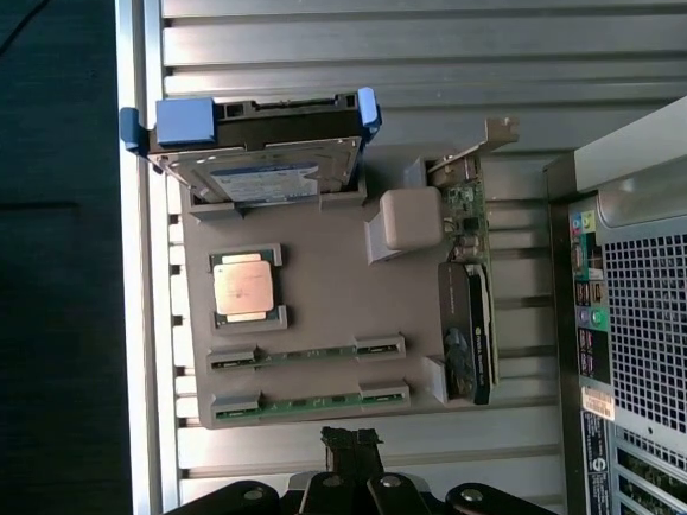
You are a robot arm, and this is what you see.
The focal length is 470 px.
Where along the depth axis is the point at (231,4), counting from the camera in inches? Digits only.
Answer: 14.9
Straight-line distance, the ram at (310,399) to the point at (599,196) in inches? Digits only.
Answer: 10.0
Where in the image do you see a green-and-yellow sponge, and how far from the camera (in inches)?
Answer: not visible
